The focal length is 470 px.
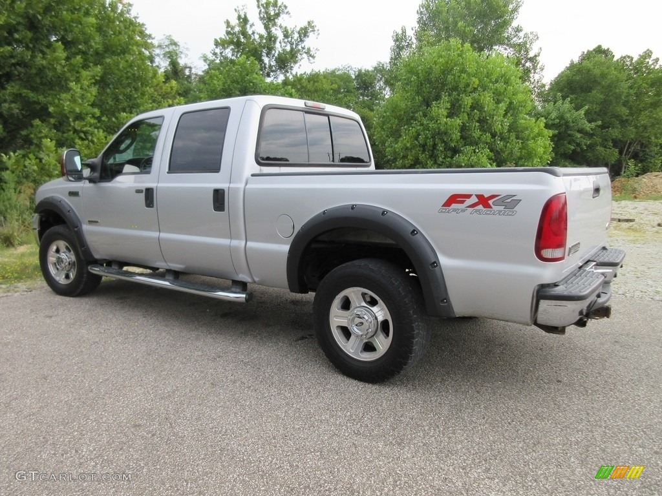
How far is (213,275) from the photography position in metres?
4.26

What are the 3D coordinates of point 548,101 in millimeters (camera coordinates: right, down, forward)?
(16116, -10848, 34844)

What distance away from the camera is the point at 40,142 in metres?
10.6

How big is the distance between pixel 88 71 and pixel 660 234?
13.7 meters

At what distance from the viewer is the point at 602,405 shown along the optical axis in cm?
300

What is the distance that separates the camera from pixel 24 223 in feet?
30.9

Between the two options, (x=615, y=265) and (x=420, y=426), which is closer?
(x=420, y=426)

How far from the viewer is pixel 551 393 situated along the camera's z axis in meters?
3.17

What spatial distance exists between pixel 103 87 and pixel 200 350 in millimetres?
11583

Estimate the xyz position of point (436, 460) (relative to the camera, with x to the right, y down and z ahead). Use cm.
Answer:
(55, 111, 246)

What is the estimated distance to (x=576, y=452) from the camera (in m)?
2.51

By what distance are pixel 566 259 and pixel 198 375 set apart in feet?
8.55

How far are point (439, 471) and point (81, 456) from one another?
1880mm

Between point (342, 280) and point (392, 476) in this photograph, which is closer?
point (392, 476)

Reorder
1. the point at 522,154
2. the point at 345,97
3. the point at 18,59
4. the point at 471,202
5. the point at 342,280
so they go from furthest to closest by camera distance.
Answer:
the point at 345,97, the point at 522,154, the point at 18,59, the point at 342,280, the point at 471,202

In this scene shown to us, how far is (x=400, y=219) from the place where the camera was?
300 cm

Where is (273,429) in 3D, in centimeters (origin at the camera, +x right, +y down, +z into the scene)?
(-34, 106, 276)

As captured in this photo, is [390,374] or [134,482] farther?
[390,374]

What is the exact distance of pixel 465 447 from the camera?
8.44 ft

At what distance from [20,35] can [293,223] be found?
10.1 meters

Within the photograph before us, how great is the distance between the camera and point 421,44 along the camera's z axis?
21672 mm

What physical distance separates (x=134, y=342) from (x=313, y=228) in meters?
2.04

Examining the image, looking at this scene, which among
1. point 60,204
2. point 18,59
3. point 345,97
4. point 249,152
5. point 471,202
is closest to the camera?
point 471,202
